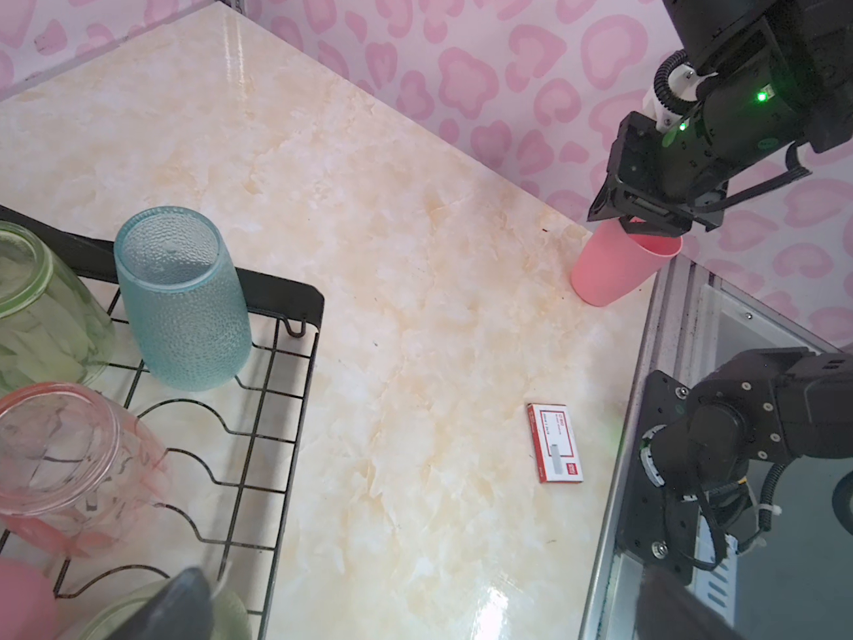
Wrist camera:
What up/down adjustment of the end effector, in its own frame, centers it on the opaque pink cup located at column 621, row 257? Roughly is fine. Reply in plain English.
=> The gripper's vertical error to the opaque pink cup located at column 621, row 257, expressed in its own frame, is 5 cm down.
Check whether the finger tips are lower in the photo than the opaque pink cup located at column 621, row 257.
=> Yes.
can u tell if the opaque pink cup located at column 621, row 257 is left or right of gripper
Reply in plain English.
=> The side of the gripper that the opaque pink cup located at column 621, row 257 is on is the right.
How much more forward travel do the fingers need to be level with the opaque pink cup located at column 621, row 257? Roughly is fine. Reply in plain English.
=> The remaining forward travel before the fingers are even with the opaque pink cup located at column 621, row 257 is 39 cm.
